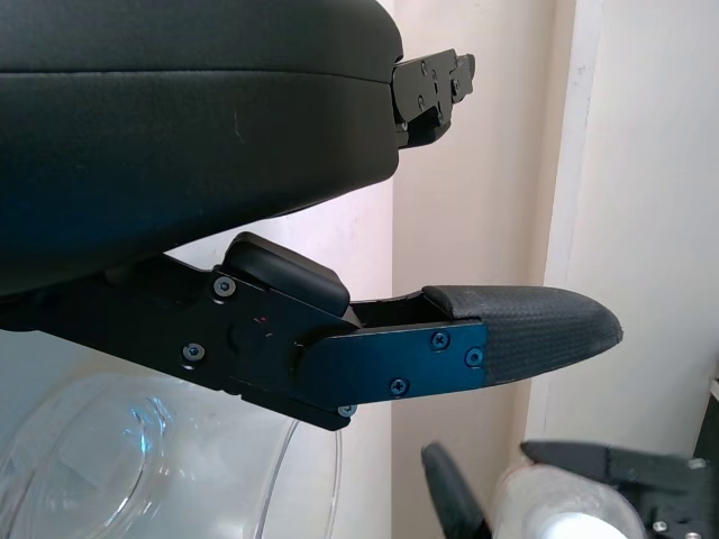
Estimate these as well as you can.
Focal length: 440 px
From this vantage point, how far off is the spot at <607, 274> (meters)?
0.700 meters
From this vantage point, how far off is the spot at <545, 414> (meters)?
0.768 meters
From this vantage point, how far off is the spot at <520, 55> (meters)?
0.586 meters
